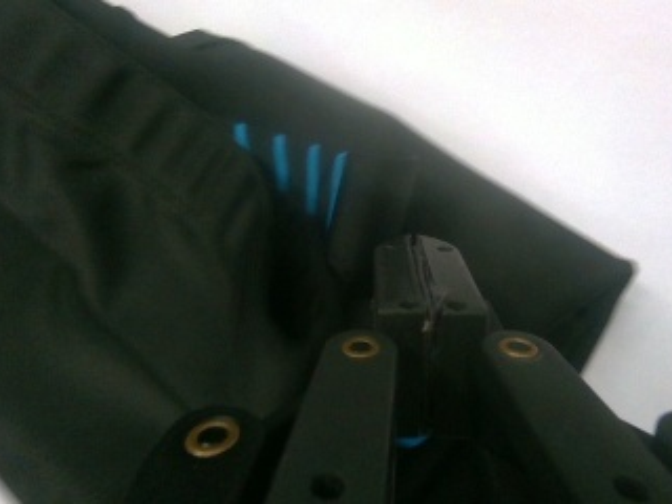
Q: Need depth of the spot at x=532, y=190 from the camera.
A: 15.5 cm.
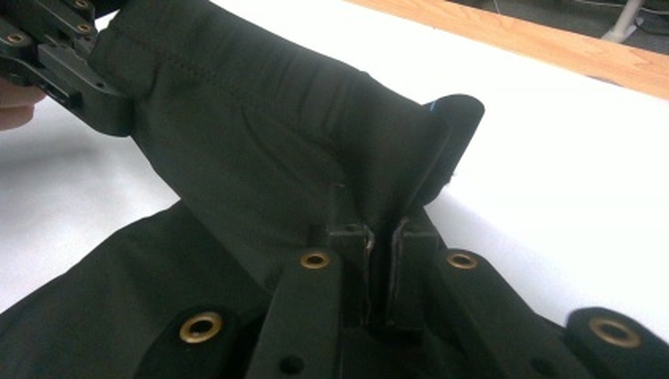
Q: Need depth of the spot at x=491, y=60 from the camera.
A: 29.8 cm.
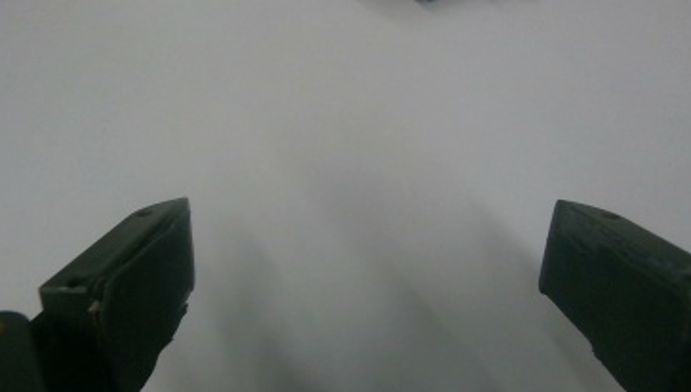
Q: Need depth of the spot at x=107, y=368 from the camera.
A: 6.0 cm.
